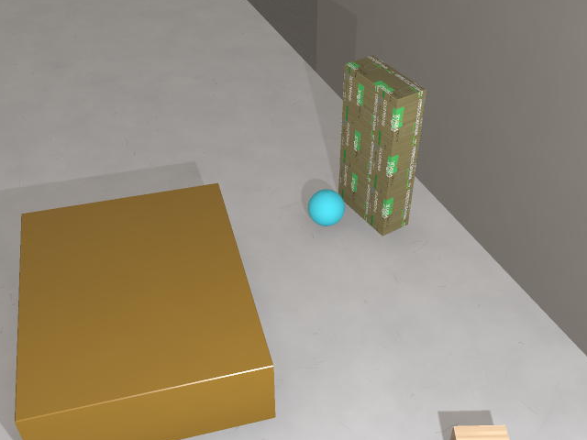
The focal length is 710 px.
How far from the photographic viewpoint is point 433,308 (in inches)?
28.71

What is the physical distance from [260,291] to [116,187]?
0.26 metres

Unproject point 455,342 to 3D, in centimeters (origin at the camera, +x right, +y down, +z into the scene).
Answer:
(16.0, 12.1, 69.5)

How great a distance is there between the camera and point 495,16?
106.5 cm

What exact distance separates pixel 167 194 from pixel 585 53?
57.2cm

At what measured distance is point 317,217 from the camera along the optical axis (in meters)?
0.81

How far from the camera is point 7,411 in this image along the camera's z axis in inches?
25.10

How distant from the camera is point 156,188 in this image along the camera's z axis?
2.900ft

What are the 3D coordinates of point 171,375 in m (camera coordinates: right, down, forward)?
(-0.098, 0.126, 0.575)

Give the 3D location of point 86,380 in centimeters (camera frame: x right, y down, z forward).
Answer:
(-16.6, 12.9, 57.1)

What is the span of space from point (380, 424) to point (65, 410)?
0.873 ft

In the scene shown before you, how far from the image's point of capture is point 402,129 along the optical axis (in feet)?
2.38

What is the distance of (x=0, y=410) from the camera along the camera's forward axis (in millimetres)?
638

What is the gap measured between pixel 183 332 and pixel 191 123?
45.3 cm

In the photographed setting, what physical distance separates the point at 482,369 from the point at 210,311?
0.27m

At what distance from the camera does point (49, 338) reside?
605 mm

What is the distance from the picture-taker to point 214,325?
0.61 metres
